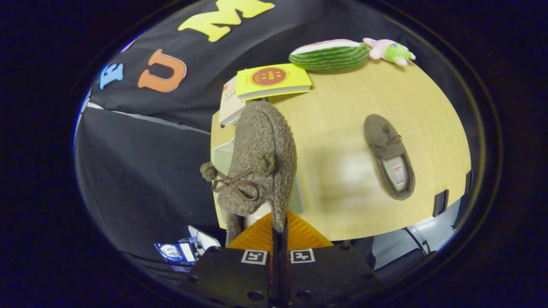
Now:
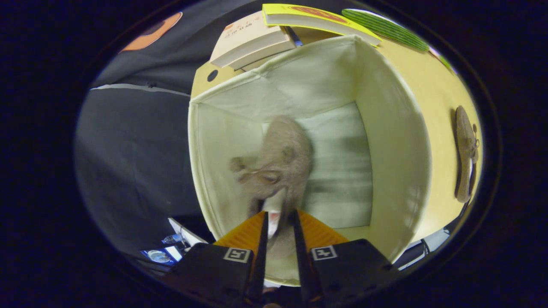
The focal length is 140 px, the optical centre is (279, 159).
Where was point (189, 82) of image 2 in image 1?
[209, 124]
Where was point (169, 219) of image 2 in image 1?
[189, 226]
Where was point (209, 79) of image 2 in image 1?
[221, 127]
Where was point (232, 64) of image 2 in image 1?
[231, 123]
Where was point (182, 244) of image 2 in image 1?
[195, 247]
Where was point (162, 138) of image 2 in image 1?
[189, 164]
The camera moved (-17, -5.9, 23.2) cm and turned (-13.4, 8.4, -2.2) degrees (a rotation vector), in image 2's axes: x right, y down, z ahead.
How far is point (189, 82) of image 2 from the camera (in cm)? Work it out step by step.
In image 1: (209, 124)
Lens distortion: too large to triangulate
Depth by eye ≈ 56.8 cm
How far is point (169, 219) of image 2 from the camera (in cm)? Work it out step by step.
In image 1: (189, 226)
Lens distortion: too large to triangulate
Depth by eye ≈ 64.6 cm
